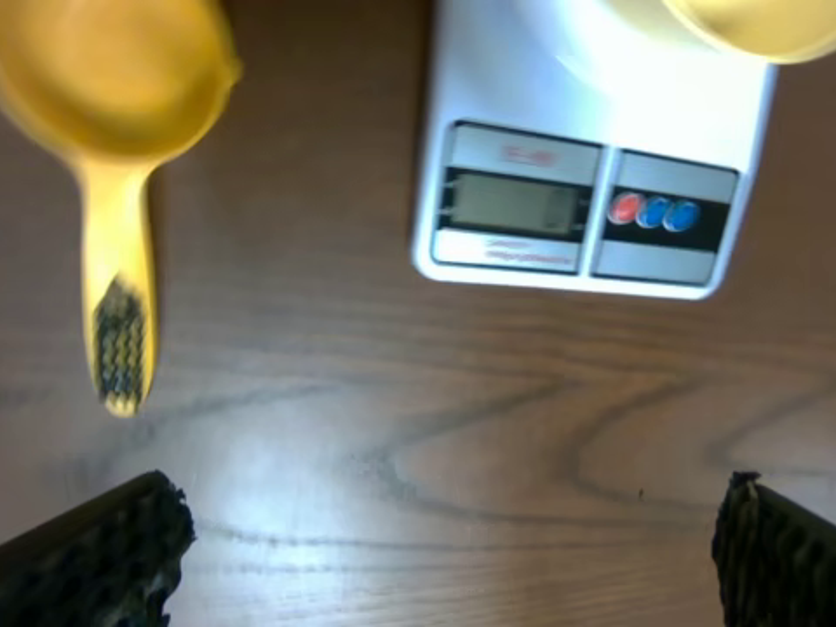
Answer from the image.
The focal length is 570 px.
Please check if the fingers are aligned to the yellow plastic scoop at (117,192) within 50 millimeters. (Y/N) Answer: N.
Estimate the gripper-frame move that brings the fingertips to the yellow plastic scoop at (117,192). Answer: 107 millimeters to the left, 29 millimeters up, 105 millimeters forward.
